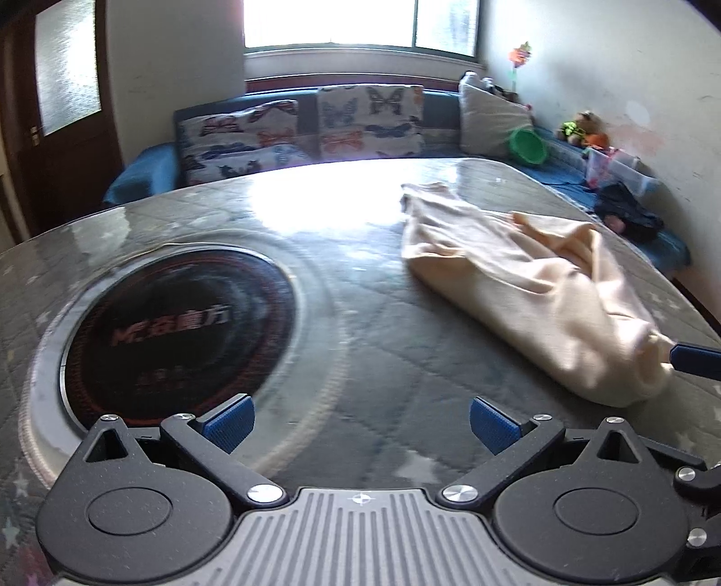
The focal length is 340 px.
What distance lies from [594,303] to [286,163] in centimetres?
151.3

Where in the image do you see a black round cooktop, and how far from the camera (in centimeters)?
[180,334], 24.5 centimeters

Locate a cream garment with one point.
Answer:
(518, 275)

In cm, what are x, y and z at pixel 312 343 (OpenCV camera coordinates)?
(-3.8, 2.0, 24.0)

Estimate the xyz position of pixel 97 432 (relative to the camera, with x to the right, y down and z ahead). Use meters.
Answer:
(-0.079, 0.034, 0.071)

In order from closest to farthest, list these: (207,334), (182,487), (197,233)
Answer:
(182,487), (207,334), (197,233)

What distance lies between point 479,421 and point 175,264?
1.076ft

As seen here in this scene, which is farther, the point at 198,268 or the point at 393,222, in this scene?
the point at 393,222

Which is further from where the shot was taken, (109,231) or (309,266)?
(109,231)

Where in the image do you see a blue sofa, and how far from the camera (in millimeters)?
(144,176), 955 millimeters

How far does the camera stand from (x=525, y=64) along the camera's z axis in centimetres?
186.3

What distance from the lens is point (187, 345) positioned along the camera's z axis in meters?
0.236

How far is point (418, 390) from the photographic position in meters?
0.210

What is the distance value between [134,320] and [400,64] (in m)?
2.752

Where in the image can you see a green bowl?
(527,147)

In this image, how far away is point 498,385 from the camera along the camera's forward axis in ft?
0.694

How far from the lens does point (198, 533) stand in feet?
0.151

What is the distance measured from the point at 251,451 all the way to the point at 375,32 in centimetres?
294.7

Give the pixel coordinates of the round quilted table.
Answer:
(361, 325)

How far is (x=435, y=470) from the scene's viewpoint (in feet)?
0.557

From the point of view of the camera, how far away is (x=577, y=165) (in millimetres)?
1633

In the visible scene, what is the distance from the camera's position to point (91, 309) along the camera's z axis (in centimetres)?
26.1
